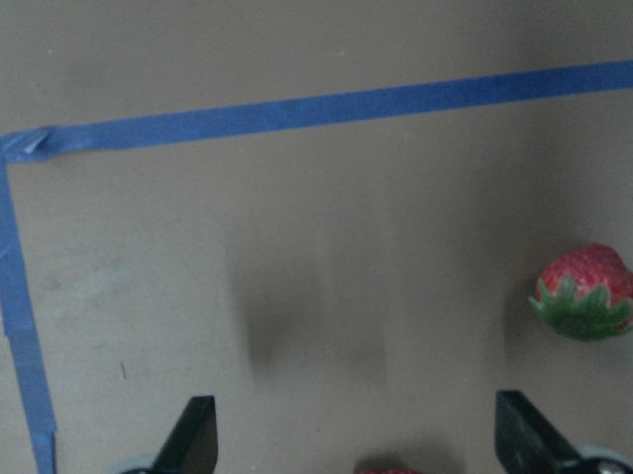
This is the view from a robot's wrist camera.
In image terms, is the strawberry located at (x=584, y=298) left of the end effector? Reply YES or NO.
NO
